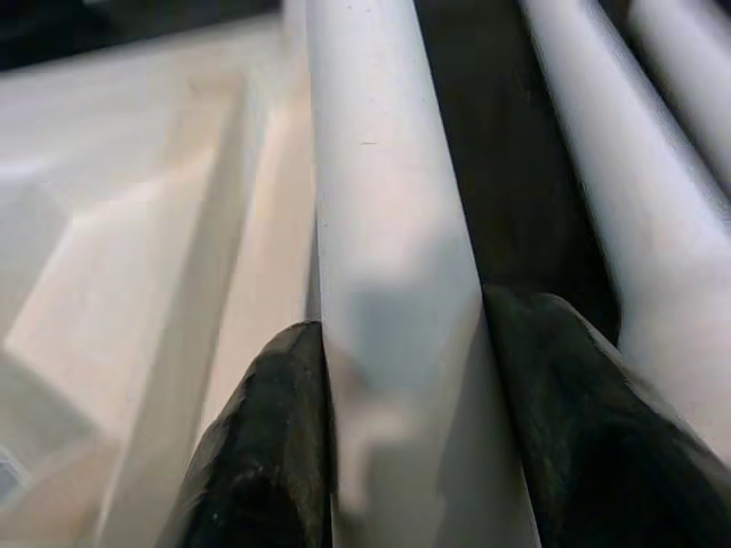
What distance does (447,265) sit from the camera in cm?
9.1

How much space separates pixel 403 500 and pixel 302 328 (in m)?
0.038

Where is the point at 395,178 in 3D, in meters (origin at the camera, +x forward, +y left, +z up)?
(0.102, -0.006, 0.020)

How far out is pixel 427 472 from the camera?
0.239 feet

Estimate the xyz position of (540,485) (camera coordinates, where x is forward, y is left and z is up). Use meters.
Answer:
(0.068, -0.026, -0.032)

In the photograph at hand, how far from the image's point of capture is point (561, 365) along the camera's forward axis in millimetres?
64

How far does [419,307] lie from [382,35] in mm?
82

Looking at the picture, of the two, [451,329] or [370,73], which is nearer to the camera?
[451,329]

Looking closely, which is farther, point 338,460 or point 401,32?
point 401,32

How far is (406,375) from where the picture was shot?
0.078 m

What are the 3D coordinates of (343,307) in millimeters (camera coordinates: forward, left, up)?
(88, 4, -8)

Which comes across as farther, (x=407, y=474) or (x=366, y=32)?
(x=366, y=32)

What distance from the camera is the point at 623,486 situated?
56mm

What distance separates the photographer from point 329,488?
7.7 cm

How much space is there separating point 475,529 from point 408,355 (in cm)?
2.8

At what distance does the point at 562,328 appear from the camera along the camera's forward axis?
70 mm

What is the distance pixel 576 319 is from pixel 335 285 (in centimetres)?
4.4

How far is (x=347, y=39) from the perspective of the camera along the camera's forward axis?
12.6 cm

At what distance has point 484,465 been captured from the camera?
0.075 metres

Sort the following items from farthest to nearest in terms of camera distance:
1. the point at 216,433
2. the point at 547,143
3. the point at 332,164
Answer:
the point at 547,143 → the point at 332,164 → the point at 216,433

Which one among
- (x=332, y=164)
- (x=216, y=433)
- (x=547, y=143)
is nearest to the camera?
(x=216, y=433)

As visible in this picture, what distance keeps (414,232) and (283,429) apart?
1.87 inches
